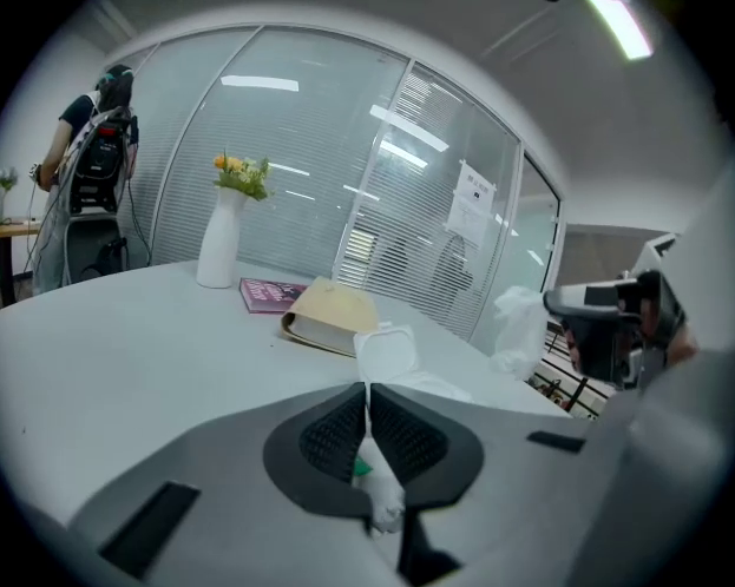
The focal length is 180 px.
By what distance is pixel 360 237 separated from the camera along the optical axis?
0.898 meters

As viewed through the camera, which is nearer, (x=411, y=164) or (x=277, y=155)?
(x=277, y=155)

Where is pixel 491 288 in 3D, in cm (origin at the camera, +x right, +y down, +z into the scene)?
(95.6, -4.4, 121.3)

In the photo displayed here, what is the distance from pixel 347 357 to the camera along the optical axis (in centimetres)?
27.8

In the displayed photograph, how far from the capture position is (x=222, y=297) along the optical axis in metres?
0.326

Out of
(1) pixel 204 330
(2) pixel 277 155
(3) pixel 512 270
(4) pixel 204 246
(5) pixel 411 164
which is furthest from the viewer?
(3) pixel 512 270

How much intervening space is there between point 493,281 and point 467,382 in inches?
48.16

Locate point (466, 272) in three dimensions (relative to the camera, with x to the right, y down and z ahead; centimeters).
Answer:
(67.1, -14.2, 111.2)

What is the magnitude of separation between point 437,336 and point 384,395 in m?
0.509

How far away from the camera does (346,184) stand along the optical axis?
81.9 cm

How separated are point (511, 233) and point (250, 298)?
172.9cm

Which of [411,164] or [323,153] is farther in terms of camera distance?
[411,164]

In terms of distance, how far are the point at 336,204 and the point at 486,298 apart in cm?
123.8

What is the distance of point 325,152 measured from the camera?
0.755m

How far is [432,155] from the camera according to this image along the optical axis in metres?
0.876

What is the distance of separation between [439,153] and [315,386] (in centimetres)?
128.8

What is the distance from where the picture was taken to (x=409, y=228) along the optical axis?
94.7 cm

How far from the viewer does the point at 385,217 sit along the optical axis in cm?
90.3

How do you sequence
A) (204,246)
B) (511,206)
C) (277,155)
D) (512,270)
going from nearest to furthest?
(204,246) → (277,155) → (511,206) → (512,270)

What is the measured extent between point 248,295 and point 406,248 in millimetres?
831

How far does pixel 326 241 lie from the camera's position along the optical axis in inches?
33.96

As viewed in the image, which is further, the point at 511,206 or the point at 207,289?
the point at 511,206

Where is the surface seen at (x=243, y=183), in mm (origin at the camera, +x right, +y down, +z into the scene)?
(-276, -248, 315)
